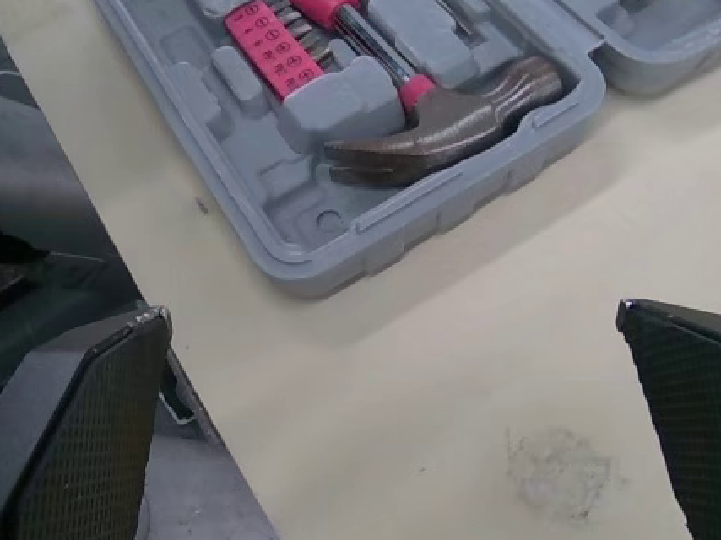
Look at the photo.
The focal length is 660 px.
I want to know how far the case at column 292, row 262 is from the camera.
~18.6 cm

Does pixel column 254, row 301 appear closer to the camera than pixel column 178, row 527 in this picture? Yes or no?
Yes

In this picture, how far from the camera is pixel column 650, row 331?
~9.1 cm

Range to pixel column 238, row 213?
~19.6 cm

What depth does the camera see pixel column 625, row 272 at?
~19.7 cm

